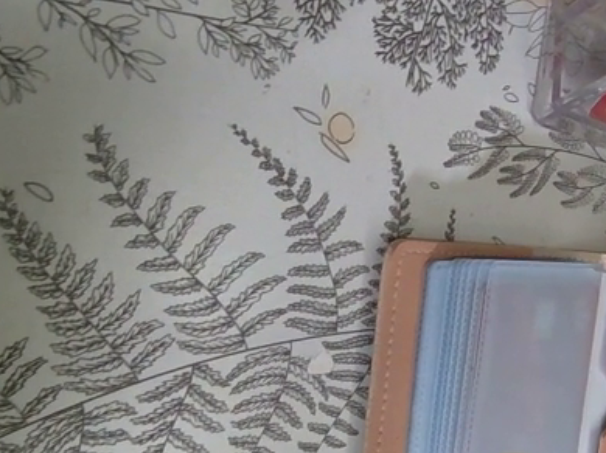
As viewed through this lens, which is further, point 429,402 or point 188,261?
point 429,402

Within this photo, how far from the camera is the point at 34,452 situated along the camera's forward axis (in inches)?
4.64

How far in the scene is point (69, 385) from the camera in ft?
0.394

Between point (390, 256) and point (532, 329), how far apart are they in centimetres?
5.2

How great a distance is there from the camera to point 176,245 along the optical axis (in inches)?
5.09

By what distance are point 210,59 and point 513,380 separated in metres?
0.116

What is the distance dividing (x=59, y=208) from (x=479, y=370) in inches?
4.32

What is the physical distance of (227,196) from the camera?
134mm

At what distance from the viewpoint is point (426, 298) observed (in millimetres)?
155

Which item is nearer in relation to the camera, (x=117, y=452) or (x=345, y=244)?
(x=117, y=452)

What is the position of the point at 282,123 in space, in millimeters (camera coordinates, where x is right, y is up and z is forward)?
(-4, 23, 140)

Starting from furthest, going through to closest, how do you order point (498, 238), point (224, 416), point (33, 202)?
1. point (498, 238)
2. point (224, 416)
3. point (33, 202)

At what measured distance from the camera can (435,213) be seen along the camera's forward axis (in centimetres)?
16.6

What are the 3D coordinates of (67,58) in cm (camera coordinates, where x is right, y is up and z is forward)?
(-4.3, 3.1, 11.7)

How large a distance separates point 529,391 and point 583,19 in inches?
4.63

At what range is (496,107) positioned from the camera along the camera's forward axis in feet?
0.573

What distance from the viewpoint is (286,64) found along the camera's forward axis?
0.457 ft

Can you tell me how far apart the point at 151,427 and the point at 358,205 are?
0.231 feet

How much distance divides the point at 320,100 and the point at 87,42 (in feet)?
0.169

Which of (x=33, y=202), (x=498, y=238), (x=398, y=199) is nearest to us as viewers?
(x=33, y=202)

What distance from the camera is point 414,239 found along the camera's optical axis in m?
0.156

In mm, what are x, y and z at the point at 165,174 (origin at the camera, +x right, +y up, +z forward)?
(-28, 10, 127)

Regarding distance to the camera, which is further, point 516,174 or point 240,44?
point 516,174
